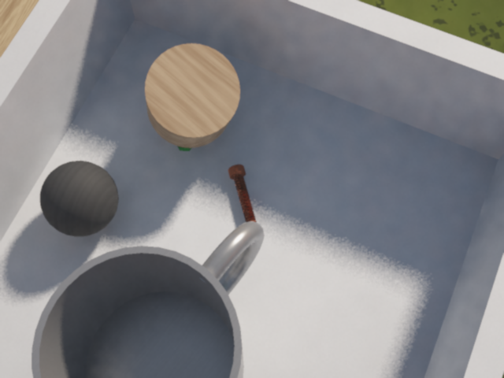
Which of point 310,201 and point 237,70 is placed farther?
point 237,70

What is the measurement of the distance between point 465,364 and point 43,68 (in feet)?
0.784

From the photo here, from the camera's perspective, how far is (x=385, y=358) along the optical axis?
33.3 centimetres

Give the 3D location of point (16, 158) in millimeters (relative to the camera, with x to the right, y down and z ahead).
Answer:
(-121, -16, 336)

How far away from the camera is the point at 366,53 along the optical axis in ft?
1.105

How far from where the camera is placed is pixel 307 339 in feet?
1.105

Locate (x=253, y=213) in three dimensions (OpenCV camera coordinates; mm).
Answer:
(1, 13, 354)

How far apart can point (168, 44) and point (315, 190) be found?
128mm

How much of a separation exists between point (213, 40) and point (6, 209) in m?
0.152

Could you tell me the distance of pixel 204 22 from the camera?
0.376 metres

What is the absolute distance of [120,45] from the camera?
0.399m

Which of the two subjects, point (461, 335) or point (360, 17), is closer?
point (461, 335)

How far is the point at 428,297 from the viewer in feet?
1.131

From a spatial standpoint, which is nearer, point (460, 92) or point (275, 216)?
point (460, 92)

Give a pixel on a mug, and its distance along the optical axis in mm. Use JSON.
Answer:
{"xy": [148, 314], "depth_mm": 337}

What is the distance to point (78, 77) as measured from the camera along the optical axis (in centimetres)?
36.5

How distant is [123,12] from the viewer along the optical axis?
1.267ft

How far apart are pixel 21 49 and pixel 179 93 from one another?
78mm

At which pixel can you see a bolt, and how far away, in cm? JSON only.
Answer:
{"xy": [242, 190], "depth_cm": 35.8}
